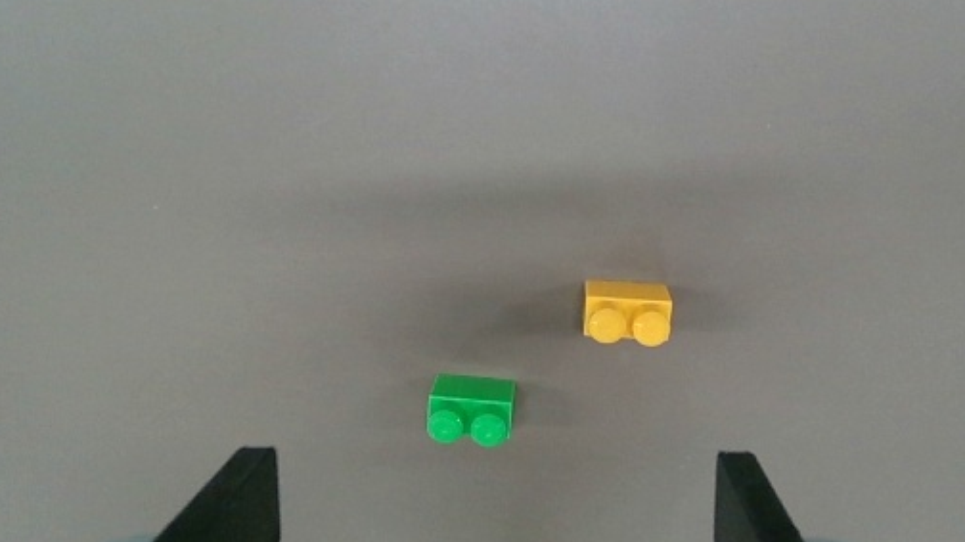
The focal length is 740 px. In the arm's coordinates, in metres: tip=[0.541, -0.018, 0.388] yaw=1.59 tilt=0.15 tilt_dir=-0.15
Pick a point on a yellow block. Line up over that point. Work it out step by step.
Yellow block: at (621, 307)
Spot straight below the gripper: (546, 146)
Gap right in the image ≈ 0.052 m
Gap up in the image ≈ -0.110 m
Image right, in the arm's axes = (cos(yaw), sin(yaw)) = (cos(1.59), sin(1.59)) = (-0.019, 1.000)
Image up, in the arm's axes = (-sin(yaw), cos(yaw)) = (-1.000, -0.019)
Move = gap right × image right + gap up × image up = 0.052 × (-0.019, 1.000) + (-0.110) × (-1.000, -0.019) = (0.109, 0.054) m
Goal = tip + move = (0.541, -0.018) + (0.109, 0.054) = (0.650, 0.036) m
Length of the move = √(0.109² + 0.054²) = 0.122 m
Lined up before the move (within 0.02 m)? 0.122 ≥ 0.02, so no
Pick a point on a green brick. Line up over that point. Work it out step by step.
Green brick: at (468, 406)
Spot straight below the gripper: (546, 146)
Gap right in the image ≈ -0.062 m
Gap up in the image ≈ -0.188 m
Image right, in the arm's axes = (cos(yaw), sin(yaw)) = (cos(1.59), sin(1.59)) = (-0.019, 1.000)
Image up, in the arm's axes = (-sin(yaw), cos(yaw)) = (-1.000, -0.019)
Move = gap right × image right + gap up × image up = -0.062 × (-0.019, 1.000) + (-0.188) × (-1.000, -0.019) = (0.189, -0.058) m
Goal = tip + move = (0.541, -0.018) + (0.189, -0.058) = (0.730, -0.076) m
Length of the move = √(0.189² + (-0.058)²) = 0.198 m
Lined up before the move (within 0.02 m)? 0.198 ≥ 0.02, so no
